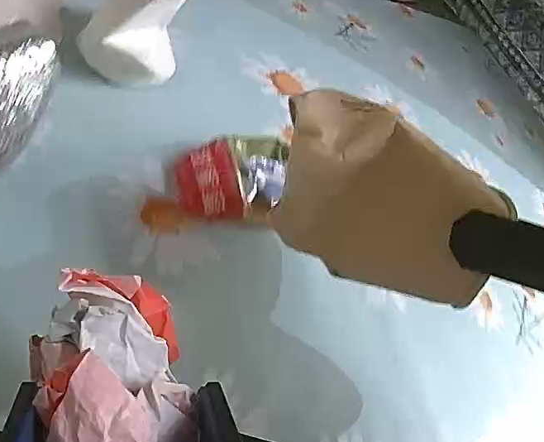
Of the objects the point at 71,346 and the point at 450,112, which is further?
the point at 450,112

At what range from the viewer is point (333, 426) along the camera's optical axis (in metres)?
0.223

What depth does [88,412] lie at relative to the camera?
0.090 m

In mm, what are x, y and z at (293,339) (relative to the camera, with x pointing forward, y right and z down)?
(236, 11, 55)

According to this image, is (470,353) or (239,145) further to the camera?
(470,353)

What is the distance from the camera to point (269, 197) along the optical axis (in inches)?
10.00

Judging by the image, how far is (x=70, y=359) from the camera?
0.317ft

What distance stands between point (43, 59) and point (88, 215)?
0.073 metres

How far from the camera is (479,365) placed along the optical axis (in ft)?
0.987

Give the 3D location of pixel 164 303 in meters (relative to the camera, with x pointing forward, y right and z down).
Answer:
(0.125, -0.027, 0.021)

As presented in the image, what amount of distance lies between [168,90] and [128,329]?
0.210 metres

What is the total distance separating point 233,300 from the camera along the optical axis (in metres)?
0.231

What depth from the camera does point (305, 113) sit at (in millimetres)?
168

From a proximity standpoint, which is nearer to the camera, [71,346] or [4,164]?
[71,346]

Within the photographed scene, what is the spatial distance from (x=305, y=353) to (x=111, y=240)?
0.104 m

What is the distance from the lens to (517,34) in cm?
64.5

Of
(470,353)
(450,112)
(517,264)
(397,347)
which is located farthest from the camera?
(450,112)

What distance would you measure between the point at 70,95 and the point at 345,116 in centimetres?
15.7

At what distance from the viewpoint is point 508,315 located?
34.6 centimetres

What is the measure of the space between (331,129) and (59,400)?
0.385 feet

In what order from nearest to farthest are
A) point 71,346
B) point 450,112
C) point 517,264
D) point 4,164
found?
point 71,346 < point 517,264 < point 4,164 < point 450,112

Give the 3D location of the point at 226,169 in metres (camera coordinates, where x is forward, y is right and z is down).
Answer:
(0.246, -0.022, -0.025)

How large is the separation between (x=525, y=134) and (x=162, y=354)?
598 mm
